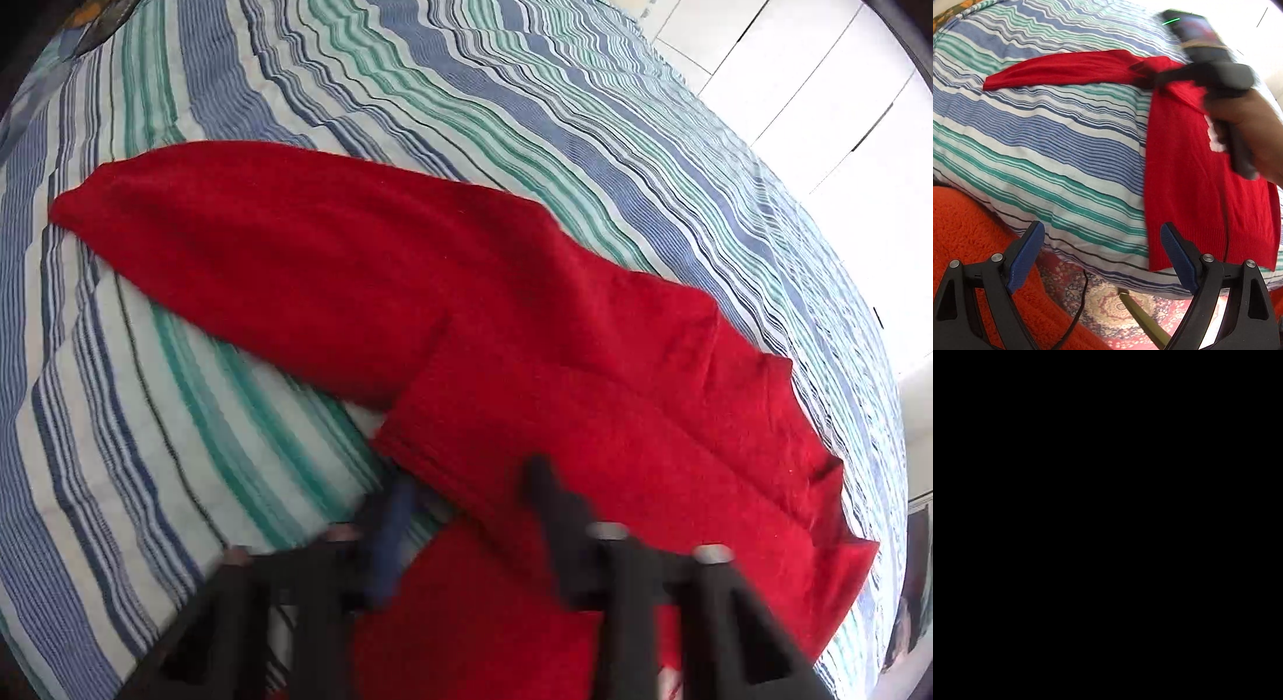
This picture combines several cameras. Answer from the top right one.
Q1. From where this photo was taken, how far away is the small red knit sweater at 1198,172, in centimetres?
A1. 19.6 centimetres

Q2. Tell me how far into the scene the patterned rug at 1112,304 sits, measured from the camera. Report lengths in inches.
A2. 18.8 inches

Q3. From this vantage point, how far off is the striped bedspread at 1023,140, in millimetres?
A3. 164 millimetres

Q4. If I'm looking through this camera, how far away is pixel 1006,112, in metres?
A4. 0.183 metres

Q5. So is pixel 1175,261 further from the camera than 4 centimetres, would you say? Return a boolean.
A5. True

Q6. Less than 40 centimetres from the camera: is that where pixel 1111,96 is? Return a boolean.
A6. True

